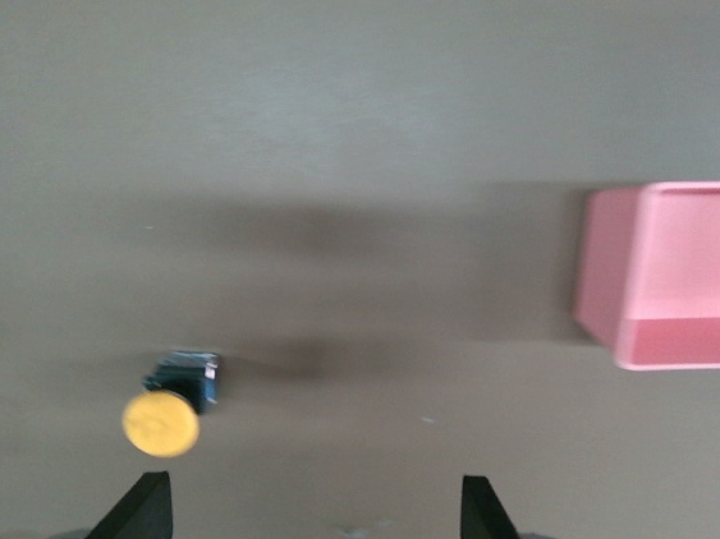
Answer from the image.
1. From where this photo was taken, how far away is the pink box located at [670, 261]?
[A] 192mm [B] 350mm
B
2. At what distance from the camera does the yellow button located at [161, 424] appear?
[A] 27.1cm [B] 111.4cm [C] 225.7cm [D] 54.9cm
A
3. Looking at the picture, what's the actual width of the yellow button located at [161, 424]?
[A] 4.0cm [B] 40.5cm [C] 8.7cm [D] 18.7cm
A
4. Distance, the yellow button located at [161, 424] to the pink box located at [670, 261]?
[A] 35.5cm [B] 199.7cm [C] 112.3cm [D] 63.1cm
A
